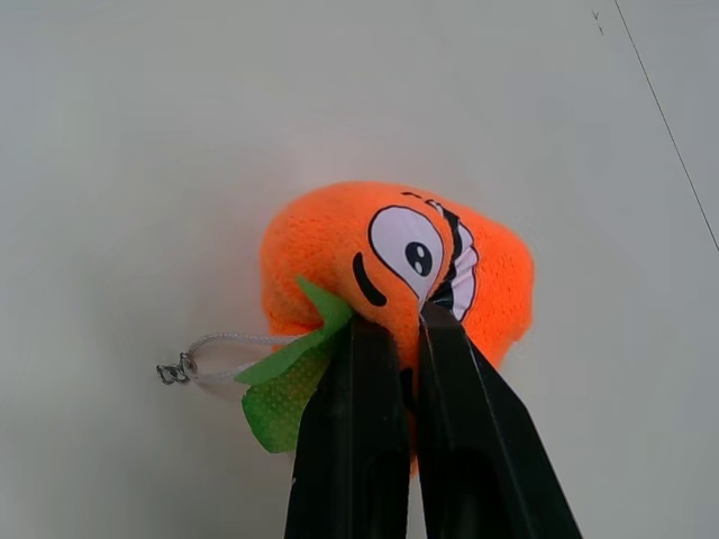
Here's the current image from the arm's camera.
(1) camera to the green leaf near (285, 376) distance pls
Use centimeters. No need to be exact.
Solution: 9 cm
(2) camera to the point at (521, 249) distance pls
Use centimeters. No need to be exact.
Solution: 13 cm
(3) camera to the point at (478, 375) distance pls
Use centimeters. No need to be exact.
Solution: 7 cm
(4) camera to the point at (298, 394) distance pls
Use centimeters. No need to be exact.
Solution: 9 cm
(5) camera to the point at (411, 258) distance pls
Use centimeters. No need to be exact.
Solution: 9 cm
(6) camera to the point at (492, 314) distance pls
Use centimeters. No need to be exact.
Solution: 12 cm
